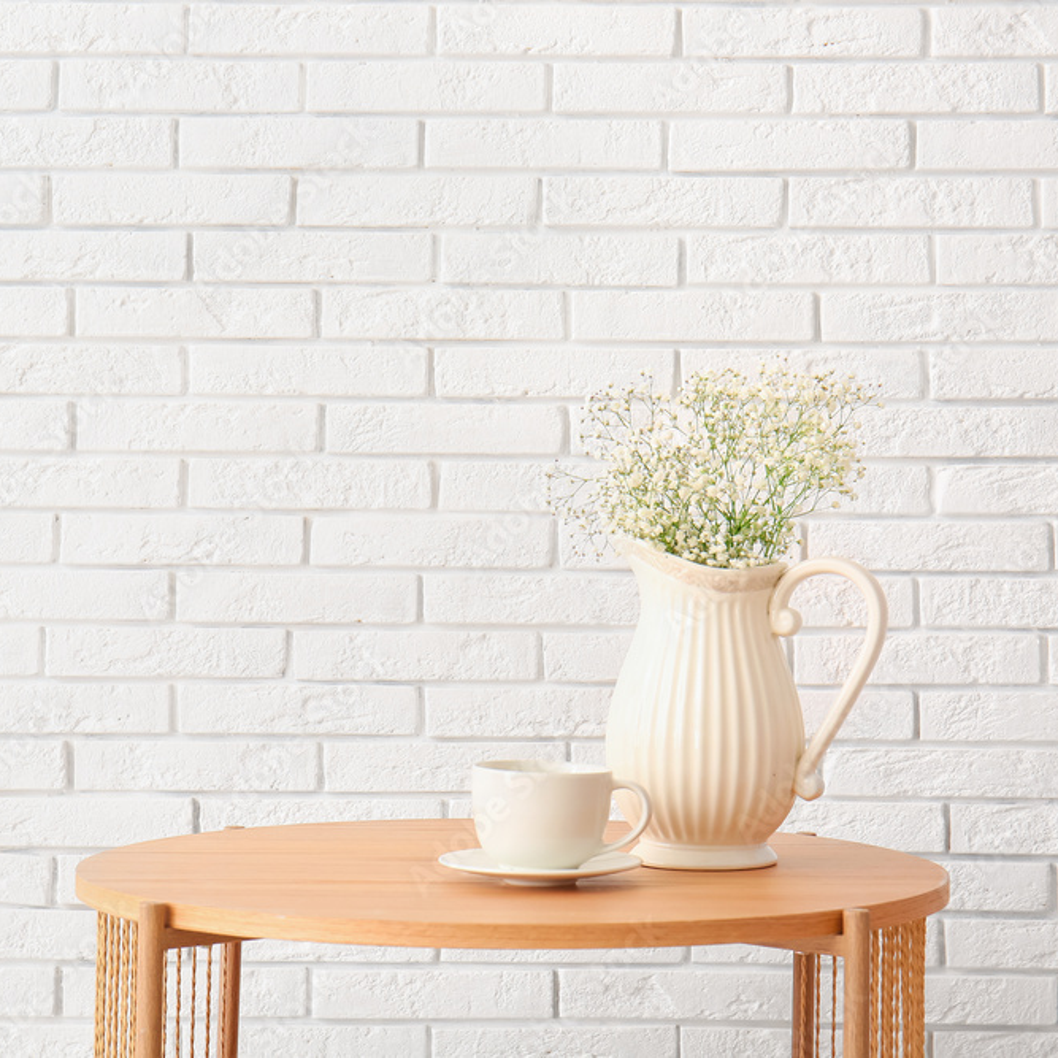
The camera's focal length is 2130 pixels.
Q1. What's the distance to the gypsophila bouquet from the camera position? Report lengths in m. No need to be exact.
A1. about 1.7 m

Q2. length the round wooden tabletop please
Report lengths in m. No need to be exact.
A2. about 0.6 m

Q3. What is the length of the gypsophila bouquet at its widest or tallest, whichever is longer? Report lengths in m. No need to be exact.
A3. about 0.3 m

